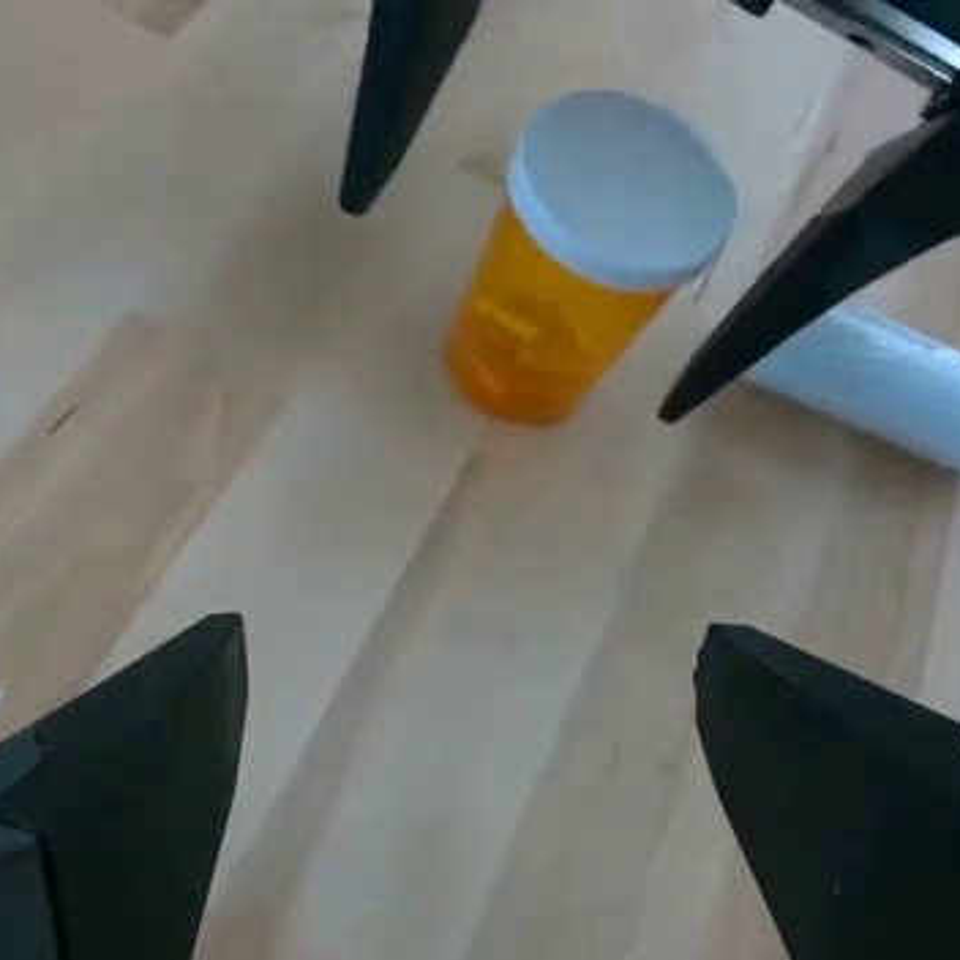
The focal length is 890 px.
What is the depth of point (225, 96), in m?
0.237
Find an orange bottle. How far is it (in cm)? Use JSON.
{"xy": [617, 214], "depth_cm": 16.2}
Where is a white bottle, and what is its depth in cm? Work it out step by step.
Location: (904, 385)
Opposite edges: (885, 438), (928, 338)
Apparent size = √((928 − 885)² + (438 − 338)²) = 109 px
True size ≈ 2.7 cm
Depth = focal length × true size ÷ apparent size = 890 × 2.7 ÷ 109 = 22.0 cm
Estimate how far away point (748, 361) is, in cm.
17.7
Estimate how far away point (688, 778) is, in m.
0.191
